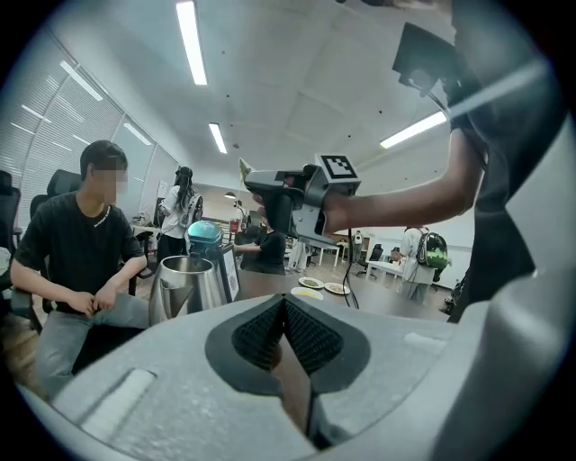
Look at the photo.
1. Tell me the depth offset from the surface at (202,291) to the surface at (301,281).
1.9 feet
2. Can you tell how far the surface at (252,183) is from the camera?
0.7 feet
3. Find the real distance, not the image one, between the surface at (166,245) and the surface at (301,281).
5.2 feet
4. distance from camera to the surface at (166,245)?
4.2 feet
5. Give me the range from the camera to the surface at (184,138).
9.8 feet
6. how about the surface at (290,256), is it farther than 9 feet from the camera
Answer yes or no.
yes
7. the camera and the surface at (386,239) less than 10 feet apart? Answer yes or no.
no
8. How far is the surface at (252,183) away from the surface at (202,291)?
0.7 feet
